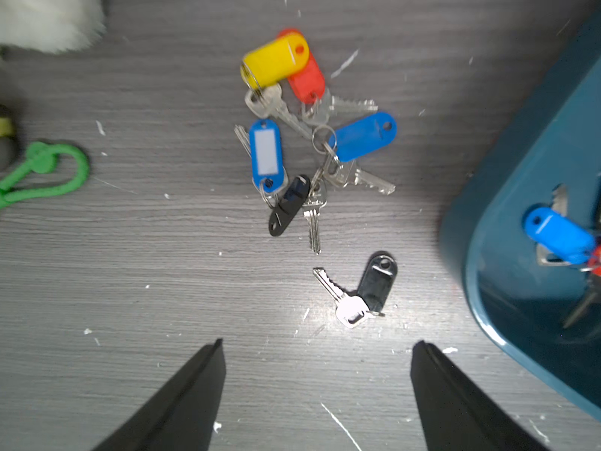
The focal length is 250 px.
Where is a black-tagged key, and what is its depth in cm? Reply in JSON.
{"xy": [295, 196], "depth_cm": 17.5}
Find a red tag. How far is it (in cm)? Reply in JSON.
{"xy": [307, 82], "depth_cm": 17.1}
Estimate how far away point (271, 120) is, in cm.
18.0
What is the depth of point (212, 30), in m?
0.177
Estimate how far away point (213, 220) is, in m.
0.195
